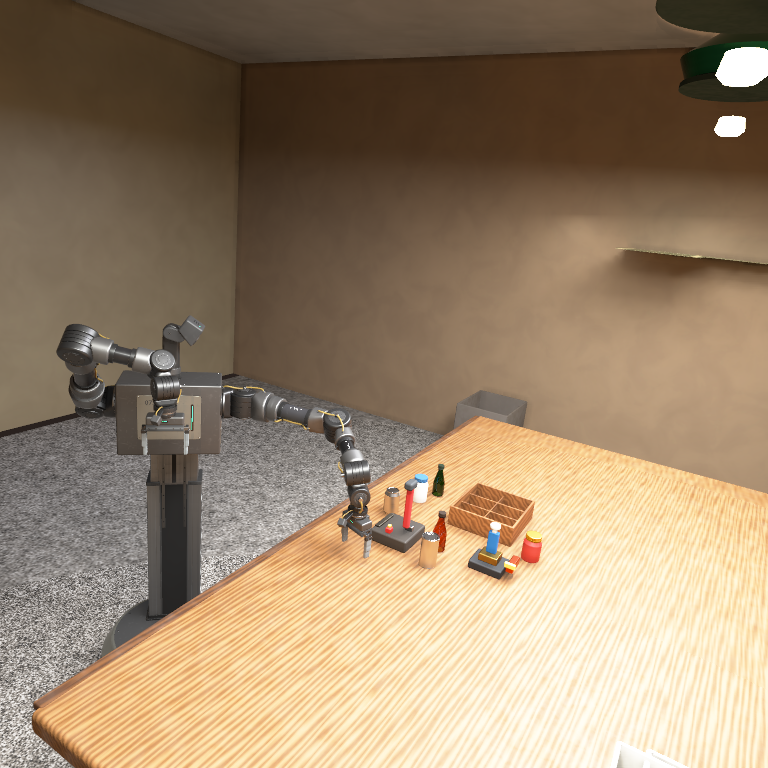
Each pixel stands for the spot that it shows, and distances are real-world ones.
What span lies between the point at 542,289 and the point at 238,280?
11.399ft

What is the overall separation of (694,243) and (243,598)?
161.03 inches

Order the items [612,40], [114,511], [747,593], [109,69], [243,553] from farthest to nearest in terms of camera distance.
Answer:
[109,69], [612,40], [114,511], [243,553], [747,593]

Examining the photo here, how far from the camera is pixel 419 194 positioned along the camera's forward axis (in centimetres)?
532.9

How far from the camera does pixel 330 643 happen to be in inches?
63.43

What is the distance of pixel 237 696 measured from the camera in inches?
55.50

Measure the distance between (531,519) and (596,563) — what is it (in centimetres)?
33.4

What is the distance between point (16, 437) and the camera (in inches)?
184.86

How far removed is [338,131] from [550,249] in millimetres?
2379

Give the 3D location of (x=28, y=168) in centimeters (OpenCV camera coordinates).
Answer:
(-274.1, -166.2, 449.9)

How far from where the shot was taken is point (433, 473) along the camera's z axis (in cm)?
274.2

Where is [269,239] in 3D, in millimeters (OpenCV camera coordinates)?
(-1238, -1562, 6307)

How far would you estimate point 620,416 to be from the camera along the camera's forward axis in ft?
15.811

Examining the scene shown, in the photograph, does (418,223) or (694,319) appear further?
(418,223)

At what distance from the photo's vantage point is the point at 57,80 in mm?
4535

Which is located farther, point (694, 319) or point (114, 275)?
point (114, 275)

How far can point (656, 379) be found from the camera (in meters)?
4.624

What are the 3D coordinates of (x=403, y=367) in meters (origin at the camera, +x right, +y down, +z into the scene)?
(0.193, -0.163, 5.775)

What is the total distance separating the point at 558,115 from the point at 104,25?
3741mm

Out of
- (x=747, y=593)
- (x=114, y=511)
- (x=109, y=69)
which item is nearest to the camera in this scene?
(x=747, y=593)

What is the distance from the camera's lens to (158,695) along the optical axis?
54.71 inches

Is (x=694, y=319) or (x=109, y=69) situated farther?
(x=109, y=69)

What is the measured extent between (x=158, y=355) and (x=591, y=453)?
2353mm
